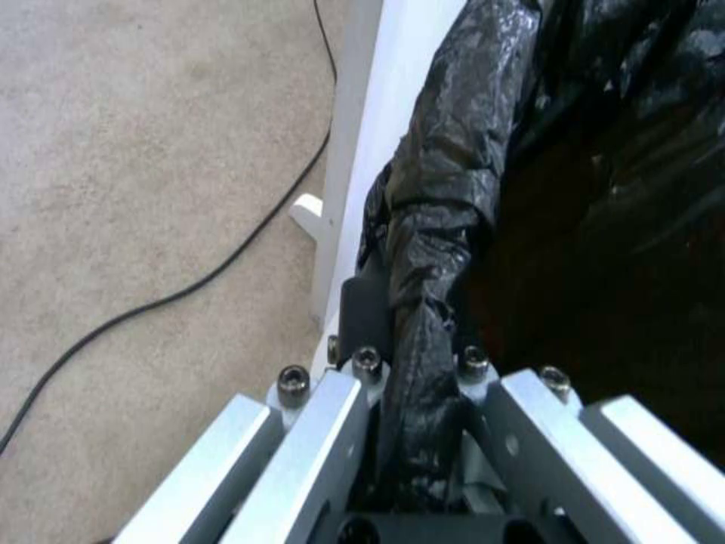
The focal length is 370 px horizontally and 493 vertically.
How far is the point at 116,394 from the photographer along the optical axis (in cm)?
46.8

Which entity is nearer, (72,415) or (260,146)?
(72,415)

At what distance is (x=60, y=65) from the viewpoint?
0.672 m

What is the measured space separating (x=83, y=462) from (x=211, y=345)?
0.171m

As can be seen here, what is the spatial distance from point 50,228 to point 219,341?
281 mm

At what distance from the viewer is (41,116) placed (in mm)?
617

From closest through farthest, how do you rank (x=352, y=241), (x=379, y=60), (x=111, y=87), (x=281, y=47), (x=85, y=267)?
(x=379, y=60) → (x=352, y=241) → (x=85, y=267) → (x=111, y=87) → (x=281, y=47)

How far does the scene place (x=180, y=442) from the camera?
18.20 inches

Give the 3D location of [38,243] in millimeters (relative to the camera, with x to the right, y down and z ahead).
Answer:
(-459, -28, 526)

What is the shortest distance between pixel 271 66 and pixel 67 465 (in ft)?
2.060

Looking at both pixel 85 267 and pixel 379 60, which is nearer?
pixel 379 60

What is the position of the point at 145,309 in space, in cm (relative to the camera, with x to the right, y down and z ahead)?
(-30.1, 4.2, 51.8)

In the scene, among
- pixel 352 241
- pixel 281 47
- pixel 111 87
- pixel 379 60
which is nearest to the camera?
pixel 379 60

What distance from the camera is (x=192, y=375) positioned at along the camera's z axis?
49.7cm

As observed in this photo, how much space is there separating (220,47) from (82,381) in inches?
21.96

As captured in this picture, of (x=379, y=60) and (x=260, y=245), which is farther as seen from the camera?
(x=260, y=245)

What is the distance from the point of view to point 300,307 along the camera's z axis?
57.0 cm

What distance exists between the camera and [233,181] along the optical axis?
0.641 m

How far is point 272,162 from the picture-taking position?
2.209 feet

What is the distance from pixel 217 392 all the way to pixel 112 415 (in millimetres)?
123

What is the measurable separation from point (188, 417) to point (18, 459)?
17.7 cm

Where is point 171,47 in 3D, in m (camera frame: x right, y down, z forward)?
(-0.383, -0.339, 0.750)

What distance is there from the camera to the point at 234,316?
21.37 inches
